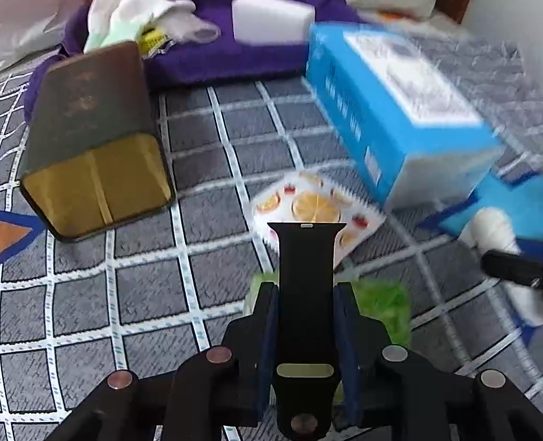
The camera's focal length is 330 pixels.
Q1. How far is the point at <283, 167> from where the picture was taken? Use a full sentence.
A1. The distance between the lens and the point at <283, 167> is 21.4 cm.

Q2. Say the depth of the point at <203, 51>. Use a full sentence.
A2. From the lens, the point at <203, 51> is about 23.5 cm away.

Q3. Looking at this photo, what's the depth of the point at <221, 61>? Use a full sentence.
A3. The point at <221, 61> has a depth from the camera of 24.0 cm.

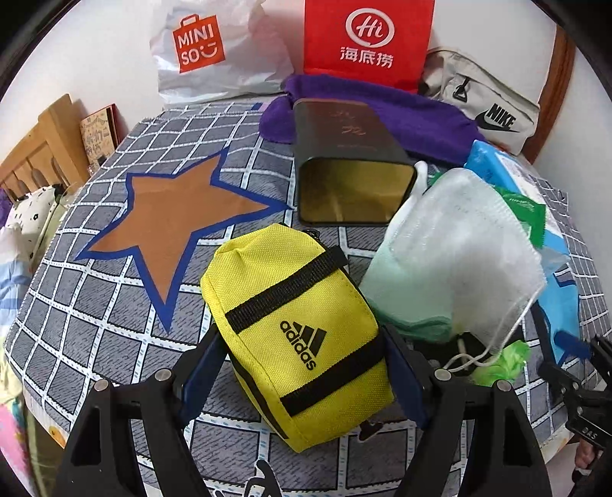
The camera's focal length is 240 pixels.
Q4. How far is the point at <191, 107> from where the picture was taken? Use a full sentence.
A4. The distance between the lens and the point at <191, 107> is 30.1 cm.

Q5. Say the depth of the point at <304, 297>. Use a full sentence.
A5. From the lens, the point at <304, 297> is about 10.5 cm away.

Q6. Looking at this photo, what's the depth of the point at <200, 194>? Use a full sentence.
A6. The point at <200, 194> has a depth from the camera of 18.8 cm.

